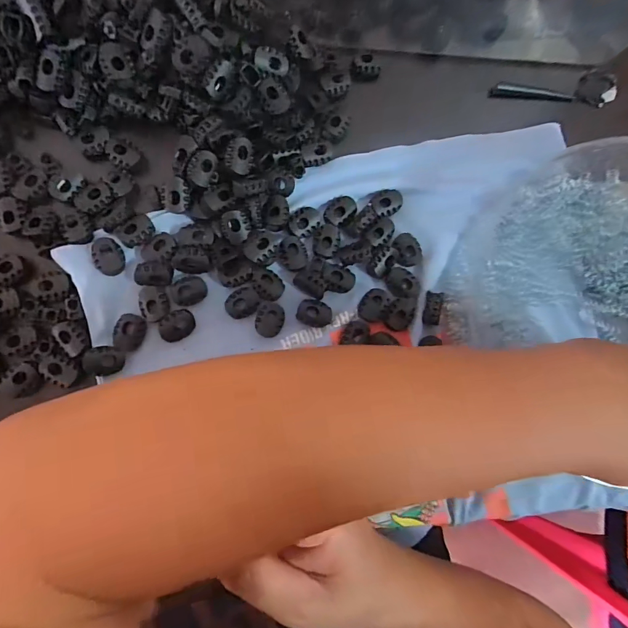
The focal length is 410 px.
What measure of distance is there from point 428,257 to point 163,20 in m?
0.208

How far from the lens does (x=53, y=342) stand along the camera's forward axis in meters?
0.238

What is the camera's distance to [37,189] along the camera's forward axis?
0.806 ft

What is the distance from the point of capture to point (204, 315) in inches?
10.04

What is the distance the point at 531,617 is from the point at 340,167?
344 millimetres

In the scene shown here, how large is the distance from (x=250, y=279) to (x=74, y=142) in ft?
0.463

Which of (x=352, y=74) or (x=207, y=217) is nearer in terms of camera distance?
(x=207, y=217)

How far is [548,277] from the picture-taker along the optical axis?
27.2 centimetres

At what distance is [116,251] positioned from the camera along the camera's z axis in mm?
246

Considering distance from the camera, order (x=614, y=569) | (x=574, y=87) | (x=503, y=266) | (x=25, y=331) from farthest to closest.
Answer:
(x=614, y=569), (x=574, y=87), (x=503, y=266), (x=25, y=331)

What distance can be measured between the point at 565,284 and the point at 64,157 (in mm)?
333

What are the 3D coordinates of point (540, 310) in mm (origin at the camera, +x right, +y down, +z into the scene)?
(149, -2, 270)

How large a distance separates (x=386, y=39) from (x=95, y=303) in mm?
268

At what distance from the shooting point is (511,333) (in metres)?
0.262

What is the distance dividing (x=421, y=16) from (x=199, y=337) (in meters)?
0.275

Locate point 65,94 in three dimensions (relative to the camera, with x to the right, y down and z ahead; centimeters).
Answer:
(-14.8, -13.1, 24.3)

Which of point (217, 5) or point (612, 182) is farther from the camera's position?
point (612, 182)

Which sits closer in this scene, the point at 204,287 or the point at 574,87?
the point at 204,287

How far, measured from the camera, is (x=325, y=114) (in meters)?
0.272

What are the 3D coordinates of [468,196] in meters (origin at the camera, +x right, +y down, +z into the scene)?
(0.107, -0.081, 0.281)

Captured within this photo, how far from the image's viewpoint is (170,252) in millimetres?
250

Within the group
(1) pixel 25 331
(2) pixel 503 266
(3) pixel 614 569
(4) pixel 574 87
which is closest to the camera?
(1) pixel 25 331

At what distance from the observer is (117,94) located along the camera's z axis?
0.247 m
